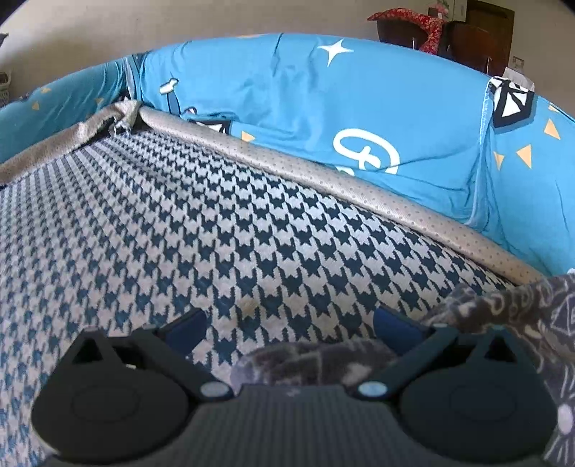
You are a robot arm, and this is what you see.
Could you estimate how much farther the point at (276, 21) is from the camera than the point at (438, 78)?
A. 70.8 centimeters
B. 119.4 centimeters
C. 340.4 centimeters
D. 201.6 centimeters
A
Could you estimate how much farther the point at (138, 139) is from the camera than the point at (251, 204)?
A. 26.7 centimeters
B. 110.7 centimeters
C. 54.3 centimeters
D. 13.1 centimeters
D
Could you estimate how much farther the point at (301, 22) is from the camera than the point at (134, 190)?
A. 32.4 centimeters
B. 69.3 centimeters
B
Estimate the distance between the camera and the point at (499, 252).
A. 14.3 centimeters
B. 20.1 centimeters
B
What's the 3D distance the point at (134, 190) to the point at (301, 22)?
A. 1179.4 centimeters
B. 266.0 centimeters
C. 126.4 centimeters
D. 560.1 centimeters
C
